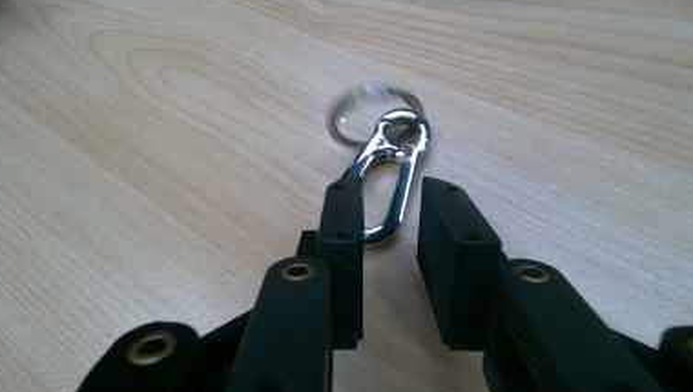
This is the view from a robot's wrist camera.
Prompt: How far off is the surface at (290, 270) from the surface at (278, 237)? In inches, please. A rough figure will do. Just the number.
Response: 2

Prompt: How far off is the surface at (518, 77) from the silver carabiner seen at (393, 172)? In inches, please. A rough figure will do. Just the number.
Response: 2

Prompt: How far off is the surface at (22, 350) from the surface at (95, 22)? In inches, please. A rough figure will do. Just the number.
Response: 6

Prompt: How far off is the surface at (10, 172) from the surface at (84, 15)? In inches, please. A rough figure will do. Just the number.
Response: 3

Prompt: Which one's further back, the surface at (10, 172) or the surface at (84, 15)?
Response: surface at (84, 15)

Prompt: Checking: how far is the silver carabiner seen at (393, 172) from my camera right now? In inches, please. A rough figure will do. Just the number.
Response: 5

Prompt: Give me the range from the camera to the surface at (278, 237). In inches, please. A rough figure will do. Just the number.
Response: 5

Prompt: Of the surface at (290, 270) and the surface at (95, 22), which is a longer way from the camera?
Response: surface at (95, 22)

